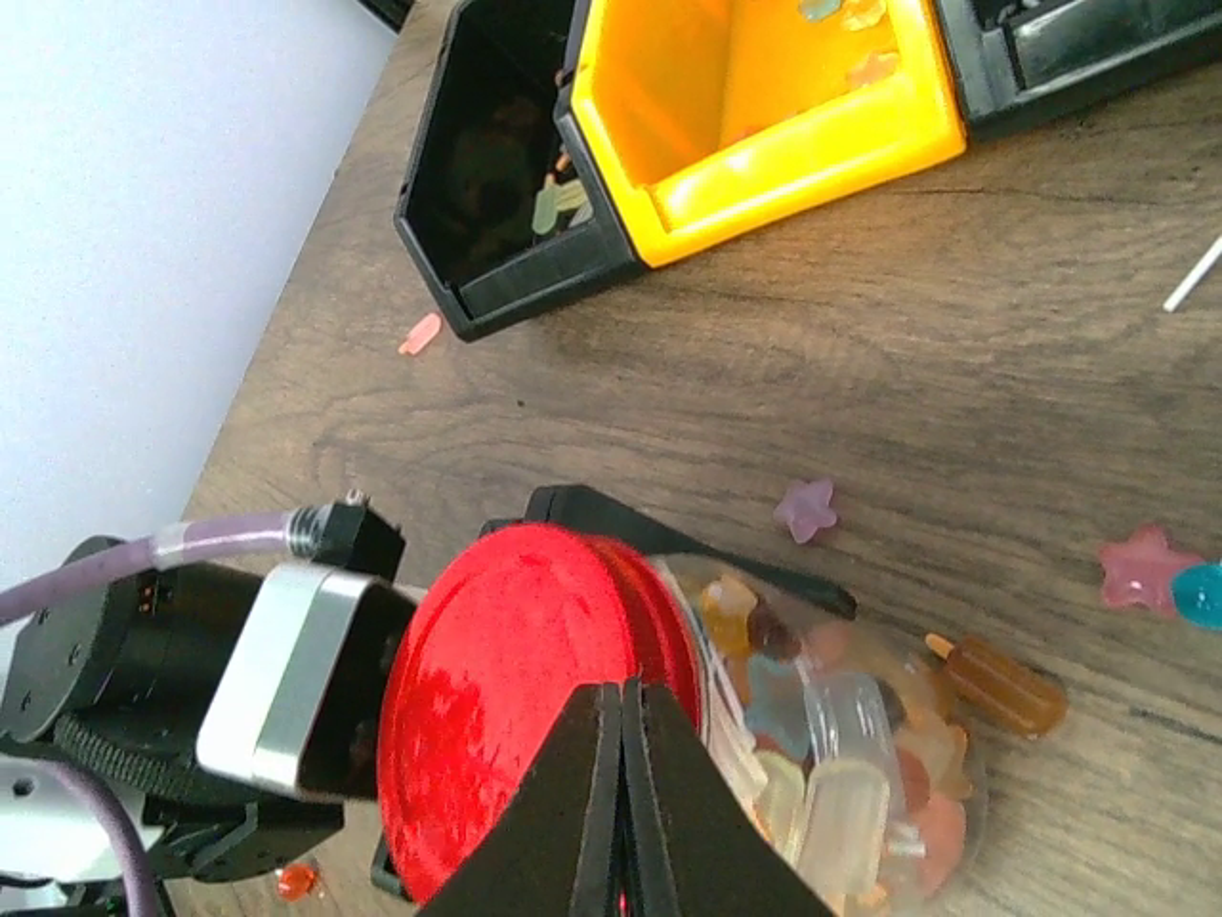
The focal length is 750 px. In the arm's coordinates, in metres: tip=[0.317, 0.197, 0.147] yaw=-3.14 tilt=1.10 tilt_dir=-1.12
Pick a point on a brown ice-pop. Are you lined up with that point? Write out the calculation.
Brown ice-pop: pixel (995, 682)
Going straight down, the gripper lands at: (855, 771)
Error right in the image ≈ 0.014 m
Error up in the image ≈ 0.024 m
Image right, in the arm's axes = (cos(yaw), sin(yaw)) = (cos(-3.14), sin(-3.14)) = (-1.000, -0.002)
Image up, in the arm's axes = (-sin(yaw), cos(yaw)) = (0.002, -1.000)
Move = error right × image right + error up × image up = 0.014 × (-1.000, -0.002) + 0.024 × (0.002, -1.000) = (-0.014, -0.024) m
Target = tip + move = (0.317, 0.197) + (-0.014, -0.024) = (0.303, 0.173) m
Distance to move = √((-0.014)² + (-0.024)²) = 0.028 m
Lined up (within 0.02 m)? 0.028 ≥ 0.02, so no
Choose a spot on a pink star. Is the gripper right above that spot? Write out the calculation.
Pink star: pixel (1142, 564)
Going straight down, the gripper lands at: (855, 771)
Error right in the image ≈ 0.052 m
Error up in the image ≈ 0.047 m
Image right, in the arm's axes = (cos(yaw), sin(yaw)) = (cos(-3.14), sin(-3.14)) = (-1.000, -0.002)
Image up, in the arm's axes = (-sin(yaw), cos(yaw)) = (0.002, -1.000)
Move = error right × image right + error up × image up = 0.052 × (-1.000, -0.002) + 0.047 × (0.002, -1.000) = (-0.052, -0.047) m
Target = tip + move = (0.317, 0.197) + (-0.052, -0.047) = (0.265, 0.150) m
Distance to move = √((-0.052)² + (-0.047)²) = 0.070 m
Lined up (within 0.02 m)? 0.070 ≥ 0.02, so no
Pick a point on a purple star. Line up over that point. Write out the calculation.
Purple star: pixel (804, 511)
Going straight down, the gripper lands at: (855, 771)
Error right in the image ≈ -0.031 m
Error up in the image ≈ 0.084 m
Image right, in the arm's axes = (cos(yaw), sin(yaw)) = (cos(-3.14), sin(-3.14)) = (-1.000, -0.002)
Image up, in the arm's axes = (-sin(yaw), cos(yaw)) = (0.002, -1.000)
Move = error right × image right + error up × image up = -0.031 × (-1.000, -0.002) + 0.084 × (0.002, -1.000) = (0.031, -0.084) m
Target = tip + move = (0.317, 0.197) + (0.031, -0.084) = (0.348, 0.113) m
Distance to move = √(0.031² + (-0.084)²) = 0.090 m
Lined up already (within 0.02 m)? 0.090 ≥ 0.02, so no
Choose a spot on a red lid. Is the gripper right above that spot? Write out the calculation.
Red lid: pixel (545, 610)
Going straight down, the gripper lands at: (855, 771)
Error right in the image ≈ -0.018 m
Error up in the image ≈ 0.019 m
Image right, in the arm's axes = (cos(yaw), sin(yaw)) = (cos(-3.14), sin(-3.14)) = (-1.000, -0.002)
Image up, in the arm's axes = (-sin(yaw), cos(yaw)) = (0.002, -1.000)
Move = error right × image right + error up × image up = -0.018 × (-1.000, -0.002) + 0.019 × (0.002, -1.000) = (0.018, -0.019) m
Target = tip + move = (0.317, 0.197) + (0.018, -0.019) = (0.335, 0.178) m
Distance to move = √(0.018² + (-0.019)²) = 0.026 m
Lined up (within 0.02 m)? 0.026 ≥ 0.02, so no
